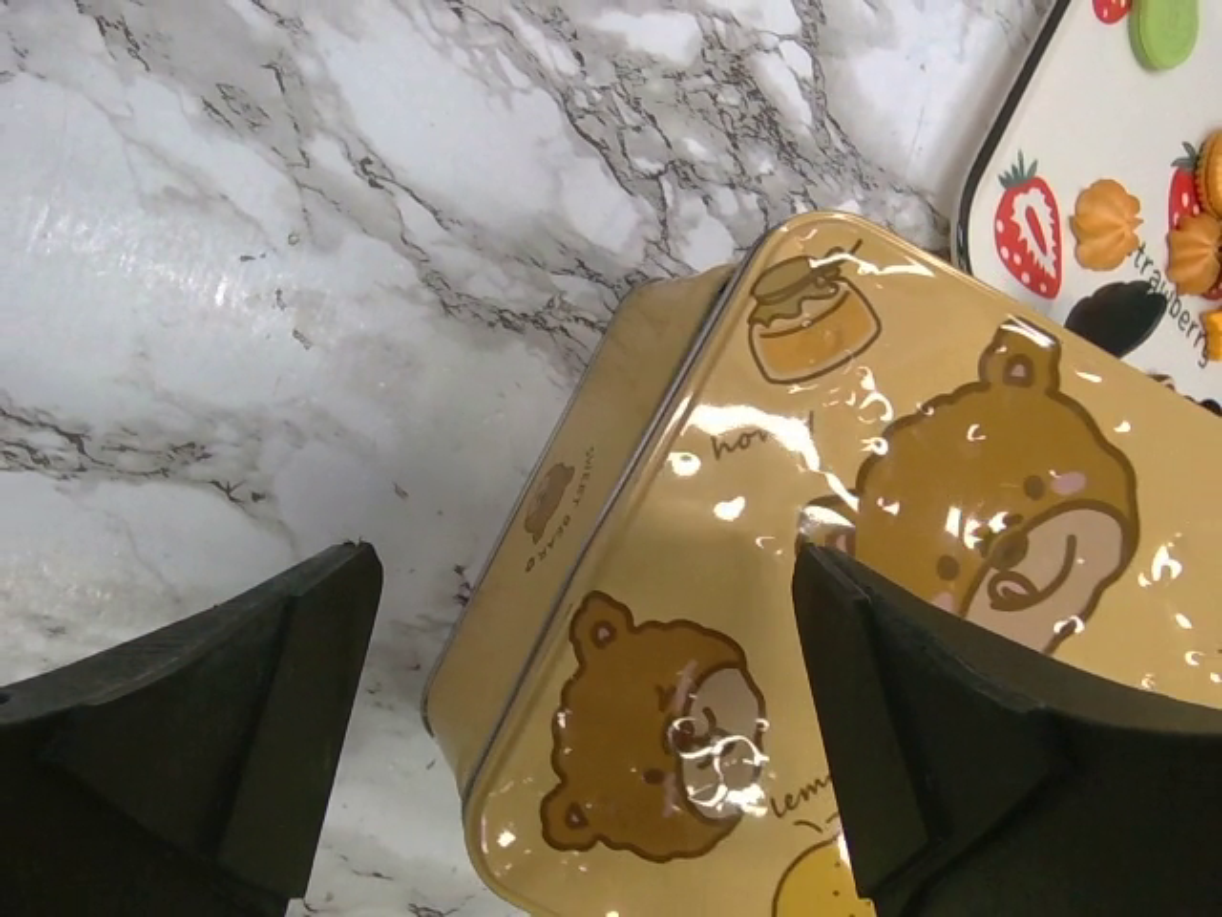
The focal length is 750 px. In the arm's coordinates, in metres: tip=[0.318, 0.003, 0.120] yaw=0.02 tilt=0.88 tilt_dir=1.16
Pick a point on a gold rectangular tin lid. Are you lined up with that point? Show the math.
Gold rectangular tin lid: pixel (875, 409)
Going straight down, the gripper lands at: (448, 498)
Offset right in the picture ≈ 0.072 m
Offset up in the picture ≈ 0.030 m
Picture right, in the arm's axes = (cos(yaw), sin(yaw)) = (cos(0.02), sin(0.02)) = (1.000, 0.020)
Picture up, in the arm's axes = (-sin(yaw), cos(yaw)) = (-0.020, 1.000)
Move = offset right × picture right + offset up × picture up = 0.072 × (1.000, 0.020) + 0.030 × (-0.020, 1.000) = (0.071, 0.031) m
New position = tip + move = (0.318, 0.003) + (0.071, 0.031) = (0.389, 0.034) m
Distance to move = √(0.071² + 0.031²) = 0.077 m
Lined up (within 0.02 m)? 0.077 ≥ 0.02, so no
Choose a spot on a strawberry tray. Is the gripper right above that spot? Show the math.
Strawberry tray: pixel (1093, 144)
Going straight down, the gripper lands at: (448, 498)
Offset right in the picture ≈ 0.312 m
Offset up in the picture ≈ 0.153 m
Picture right, in the arm's axes = (cos(yaw), sin(yaw)) = (cos(0.02), sin(0.02)) = (1.000, 0.020)
Picture up, in the arm's axes = (-sin(yaw), cos(yaw)) = (-0.020, 1.000)
Move = offset right × picture right + offset up × picture up = 0.312 × (1.000, 0.020) + 0.153 × (-0.020, 1.000) = (0.309, 0.159) m
New position = tip + move = (0.318, 0.003) + (0.309, 0.159) = (0.627, 0.162) m
Distance to move = √(0.309² + 0.159²) = 0.348 m
Lined up (within 0.02 m)? 0.348 ≥ 0.02, so no
